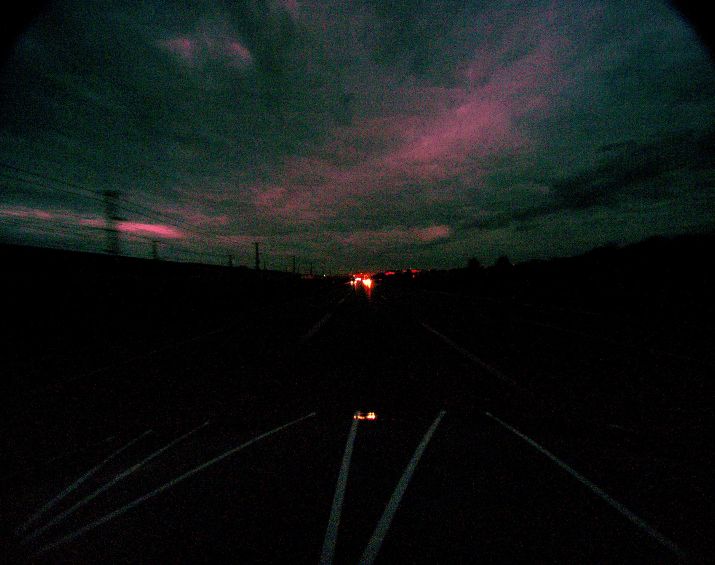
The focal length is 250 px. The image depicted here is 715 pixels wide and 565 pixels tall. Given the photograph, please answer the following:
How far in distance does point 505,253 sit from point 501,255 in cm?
94

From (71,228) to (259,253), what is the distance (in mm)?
45194

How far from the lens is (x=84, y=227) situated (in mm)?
27599

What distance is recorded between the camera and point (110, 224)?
30.8 m

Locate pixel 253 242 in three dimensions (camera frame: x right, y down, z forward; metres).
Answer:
(-31.61, -12.66, 74.96)

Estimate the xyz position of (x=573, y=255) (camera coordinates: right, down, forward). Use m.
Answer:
(41.82, -5.70, 48.97)

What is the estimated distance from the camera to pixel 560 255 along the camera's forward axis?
55.2 m

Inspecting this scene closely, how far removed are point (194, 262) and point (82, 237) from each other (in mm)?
14590

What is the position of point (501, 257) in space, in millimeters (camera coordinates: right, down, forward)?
(37089, -7173, 65317)

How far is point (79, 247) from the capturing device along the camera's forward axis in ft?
105

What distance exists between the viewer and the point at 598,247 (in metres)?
47.0

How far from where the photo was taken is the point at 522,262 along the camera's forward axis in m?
65.4

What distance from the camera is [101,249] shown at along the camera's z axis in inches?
1199

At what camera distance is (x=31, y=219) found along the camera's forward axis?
23.1 meters

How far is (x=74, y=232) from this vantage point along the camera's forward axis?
30328mm

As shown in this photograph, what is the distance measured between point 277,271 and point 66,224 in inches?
1547
